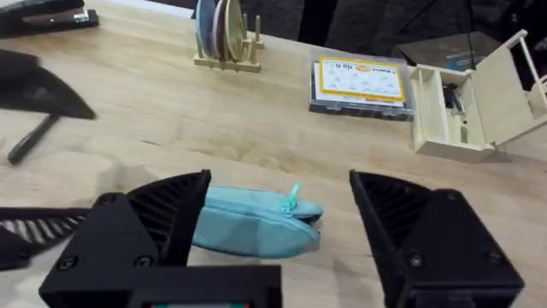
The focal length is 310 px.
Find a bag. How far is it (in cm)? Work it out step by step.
Position in the image: (249, 223)
Opposite edges: (257, 190), (257, 257)
Apparent span = 257 - 190 = 67 px
Physical span ~ 8.8 cm
Depth = focal length * physical span / apparent span = 310 * 8.8 / 67 = 40.7 cm
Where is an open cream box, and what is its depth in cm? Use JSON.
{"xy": [470, 106], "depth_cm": 59.3}
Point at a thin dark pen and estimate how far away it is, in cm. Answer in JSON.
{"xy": [33, 139], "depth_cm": 48.9}
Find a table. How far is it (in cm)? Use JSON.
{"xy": [214, 128], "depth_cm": 54.1}
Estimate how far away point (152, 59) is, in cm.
60.9
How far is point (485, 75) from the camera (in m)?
0.577
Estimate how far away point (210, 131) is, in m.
0.538
